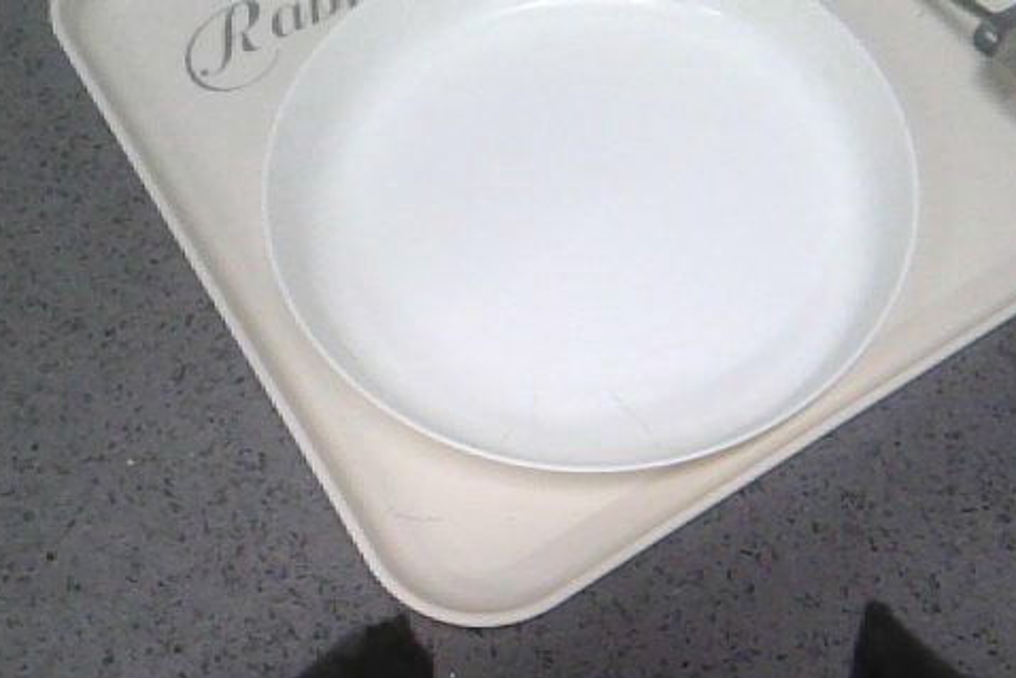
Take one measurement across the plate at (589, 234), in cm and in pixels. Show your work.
True size ≈ 18.1 cm
Opposite edges: (266, 235), (912, 235)
Size in the image = 912 − 266 = 646 px
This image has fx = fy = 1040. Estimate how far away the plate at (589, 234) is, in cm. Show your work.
Distance from the camera = focal length × true size ÷ size in the image = 1040 × 18.1 ÷ 646 = 29.1 cm
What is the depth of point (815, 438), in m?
0.289
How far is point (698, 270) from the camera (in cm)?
30.7
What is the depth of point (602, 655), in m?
0.266
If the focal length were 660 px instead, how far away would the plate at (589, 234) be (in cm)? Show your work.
Distance from the camera = focal length × true size ÷ size in the image = 660 × 18.1 ÷ 646 = 18.5 cm
